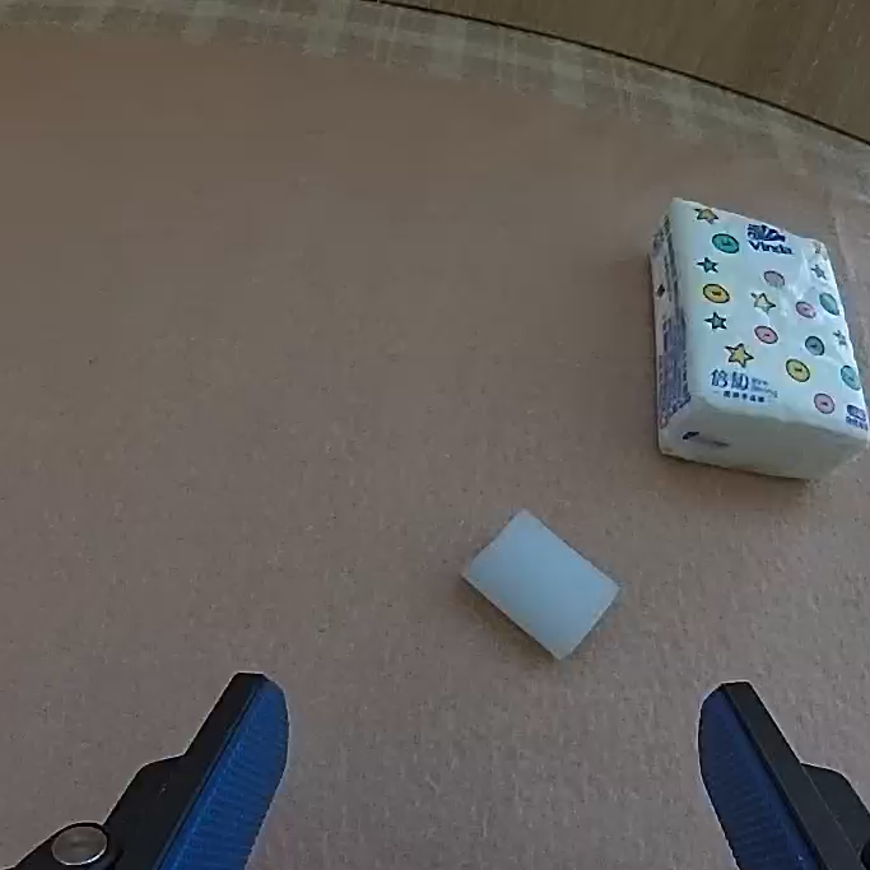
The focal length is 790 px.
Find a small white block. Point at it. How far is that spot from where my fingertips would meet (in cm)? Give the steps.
Where the fingertips would meet: pixel (491, 682), depth ≈ 13.1 cm
Small white block: pixel (527, 575), depth ≈ 16.6 cm
Ahead = object depth - fingertip depth = 16.6 - 13.1 = 3.5 cm
Right of the fingertips ≈ 0.8 cm
Down from the fingertips ≈ -1.4 cm
Straight-line distance = sqrt(ahead^2 + right^2 + down^2) = sqrt(3.5^2 + 0.8^2 + (-1.4)^2) = 3.9 cm
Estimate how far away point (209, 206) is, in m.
0.208
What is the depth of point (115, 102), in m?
0.222
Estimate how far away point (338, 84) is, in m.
0.246
